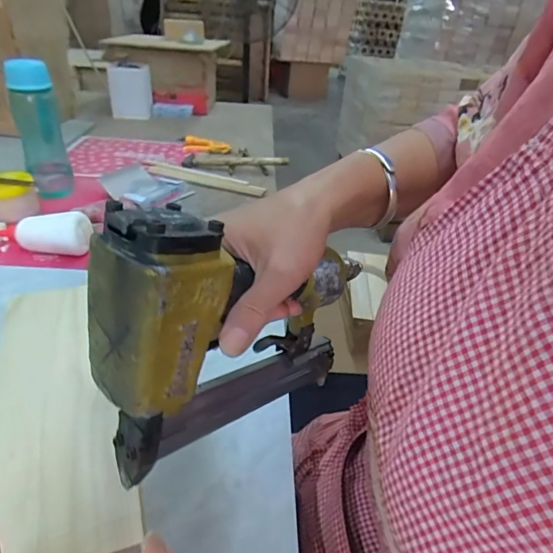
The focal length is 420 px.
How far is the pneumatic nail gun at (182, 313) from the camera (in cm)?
28.2
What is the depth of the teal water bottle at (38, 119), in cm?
77.0
